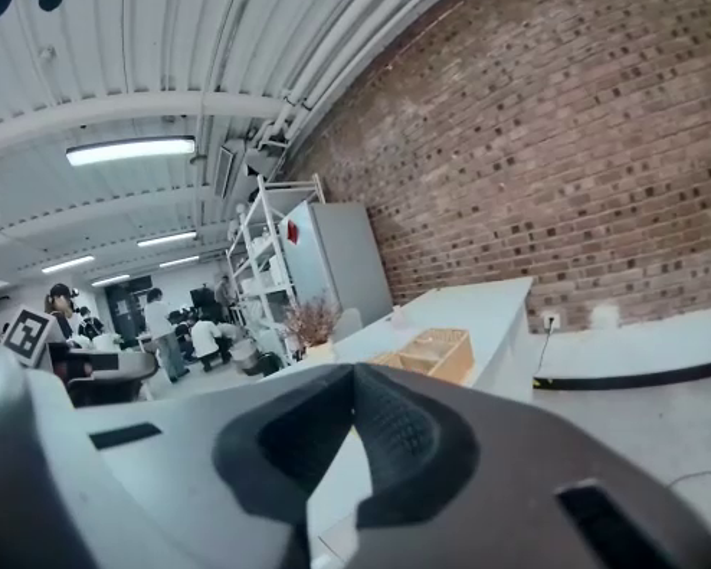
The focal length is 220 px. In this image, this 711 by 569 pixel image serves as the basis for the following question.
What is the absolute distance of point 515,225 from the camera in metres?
0.976

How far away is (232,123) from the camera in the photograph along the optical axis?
1825 mm

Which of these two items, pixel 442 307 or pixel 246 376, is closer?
pixel 442 307

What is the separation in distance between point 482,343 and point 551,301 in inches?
31.15

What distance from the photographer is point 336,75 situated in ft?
4.064

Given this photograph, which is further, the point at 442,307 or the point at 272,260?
the point at 272,260

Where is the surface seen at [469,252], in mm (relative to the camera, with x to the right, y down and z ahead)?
(696, -179, 1223)

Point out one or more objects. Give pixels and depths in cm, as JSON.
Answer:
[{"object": "box", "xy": [429, 349], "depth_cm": 45.6}]

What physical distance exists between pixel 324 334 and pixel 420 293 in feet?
3.501

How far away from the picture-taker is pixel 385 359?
47.4cm

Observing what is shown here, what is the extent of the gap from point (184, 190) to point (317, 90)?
2689 mm

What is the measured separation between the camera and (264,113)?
5.433 ft

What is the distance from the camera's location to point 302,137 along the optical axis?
2.073 metres

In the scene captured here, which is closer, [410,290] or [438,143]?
[438,143]

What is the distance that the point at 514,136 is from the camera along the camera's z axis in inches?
31.85

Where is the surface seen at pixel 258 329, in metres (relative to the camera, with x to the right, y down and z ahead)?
(-1.408, 0.674, 3.036)

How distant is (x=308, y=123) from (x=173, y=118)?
4.626 ft

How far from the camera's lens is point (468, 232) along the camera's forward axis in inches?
46.91
